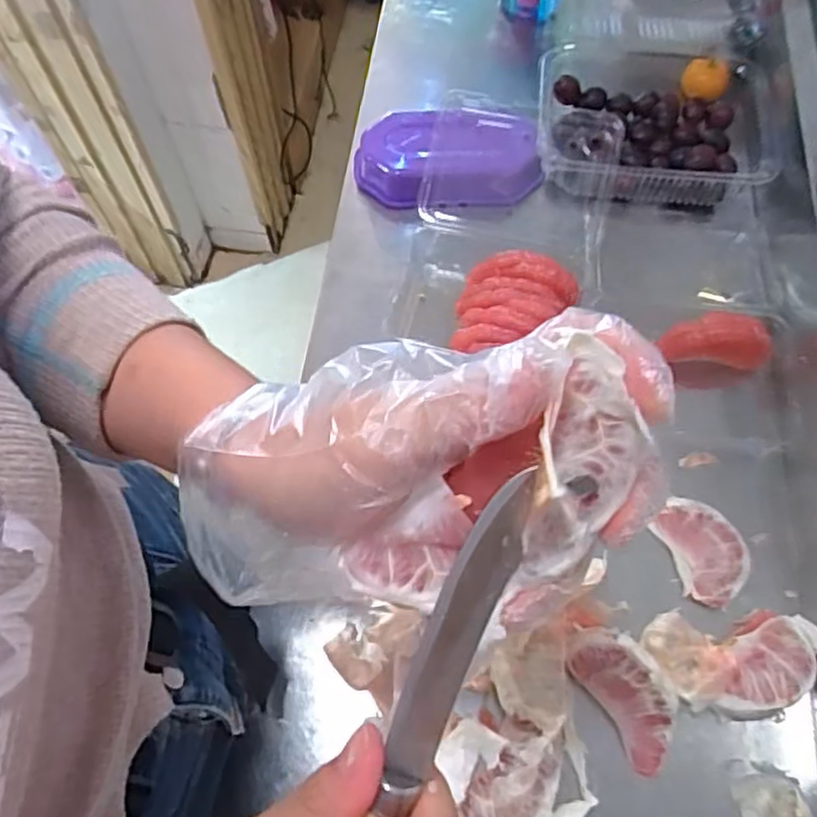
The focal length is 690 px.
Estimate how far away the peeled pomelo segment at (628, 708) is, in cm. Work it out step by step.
Edge pixels: (572, 633), (661, 765)
Real size ≈ 11.4 cm
Size in the image = sqrt((661 - 572)^2 + (765 - 633)^2) = 159 px
Distance from the camera = focal length * real size / size in the image = 690 * 11.4 / 159 = 49.5 cm
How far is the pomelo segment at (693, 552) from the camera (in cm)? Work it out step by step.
Edge pixels: (668, 498), (725, 606)
Real size ≈ 9.6 cm
Size in the image = sqrt((725 - 668)^2 + (606 - 498)^2) = 122 px
Distance from the camera = focal length * real size / size in the image = 690 * 9.6 / 122 = 54.3 cm
